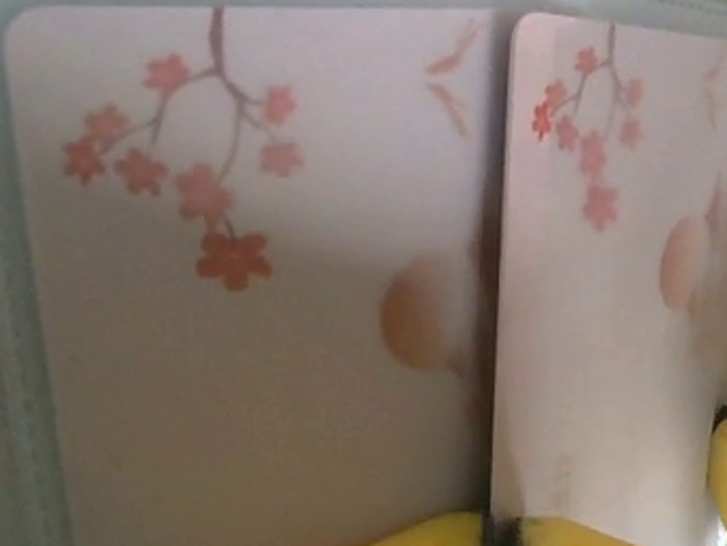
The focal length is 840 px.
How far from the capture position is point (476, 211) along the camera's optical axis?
8.9 cm

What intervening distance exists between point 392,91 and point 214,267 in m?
0.024

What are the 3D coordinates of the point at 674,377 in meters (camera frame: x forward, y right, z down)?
(0.109, 0.042, 0.014)

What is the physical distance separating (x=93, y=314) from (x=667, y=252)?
0.068m

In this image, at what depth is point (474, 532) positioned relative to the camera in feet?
0.277

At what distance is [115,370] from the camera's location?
7.7 centimetres

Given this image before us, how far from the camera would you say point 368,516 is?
91 mm

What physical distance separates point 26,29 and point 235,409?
38 millimetres

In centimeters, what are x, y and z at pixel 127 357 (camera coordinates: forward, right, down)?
(7.7, -2.0, 0.7)

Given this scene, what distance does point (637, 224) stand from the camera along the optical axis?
0.098 m

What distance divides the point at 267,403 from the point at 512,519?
3.4 centimetres

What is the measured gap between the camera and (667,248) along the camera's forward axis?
10.3 centimetres

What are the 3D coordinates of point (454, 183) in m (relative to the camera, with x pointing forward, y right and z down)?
(0.088, 0.010, -0.009)

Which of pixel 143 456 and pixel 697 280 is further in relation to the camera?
pixel 697 280

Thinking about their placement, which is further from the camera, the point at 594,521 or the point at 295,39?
the point at 594,521

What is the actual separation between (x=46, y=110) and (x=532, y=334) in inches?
2.12

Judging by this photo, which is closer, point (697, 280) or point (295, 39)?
point (295, 39)

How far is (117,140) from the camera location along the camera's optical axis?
7.3 centimetres

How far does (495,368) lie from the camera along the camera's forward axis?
0.307ft

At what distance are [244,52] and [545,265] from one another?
40 mm

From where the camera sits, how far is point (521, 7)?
87 mm
